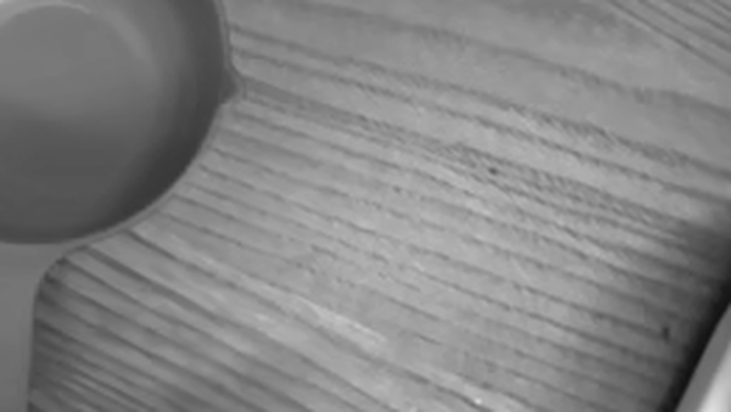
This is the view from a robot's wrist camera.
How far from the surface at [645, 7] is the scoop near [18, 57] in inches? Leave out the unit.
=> 7.2
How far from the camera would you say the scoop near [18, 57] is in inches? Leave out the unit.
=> 9.6
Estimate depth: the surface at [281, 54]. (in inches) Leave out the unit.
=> 10.3
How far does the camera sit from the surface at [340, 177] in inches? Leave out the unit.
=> 10.3
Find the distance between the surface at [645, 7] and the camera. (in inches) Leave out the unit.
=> 11.3
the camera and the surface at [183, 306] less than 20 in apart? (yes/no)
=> yes
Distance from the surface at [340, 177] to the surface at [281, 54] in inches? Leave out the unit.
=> 1.5
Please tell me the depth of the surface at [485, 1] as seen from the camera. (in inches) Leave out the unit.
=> 10.8
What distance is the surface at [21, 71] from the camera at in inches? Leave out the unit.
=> 9.6
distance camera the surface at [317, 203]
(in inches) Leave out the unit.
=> 10.2
